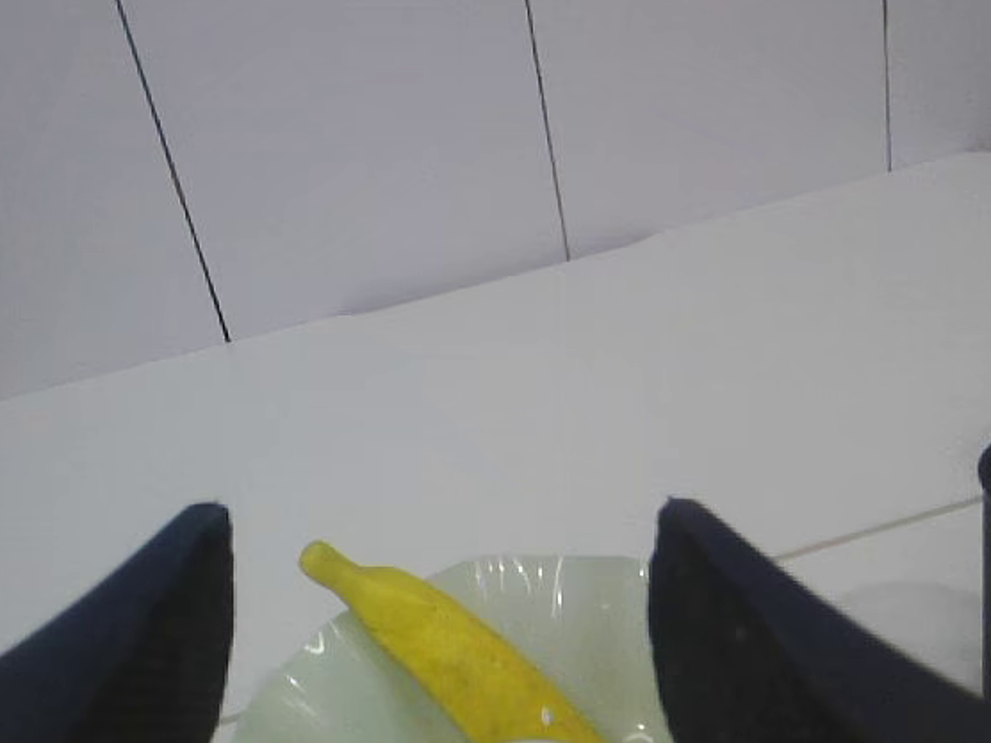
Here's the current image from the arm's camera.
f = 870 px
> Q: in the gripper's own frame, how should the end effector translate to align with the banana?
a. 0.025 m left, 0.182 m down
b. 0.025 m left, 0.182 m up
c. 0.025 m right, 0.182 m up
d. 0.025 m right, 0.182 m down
d.
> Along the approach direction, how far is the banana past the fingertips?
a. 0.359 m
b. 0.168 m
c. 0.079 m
b.
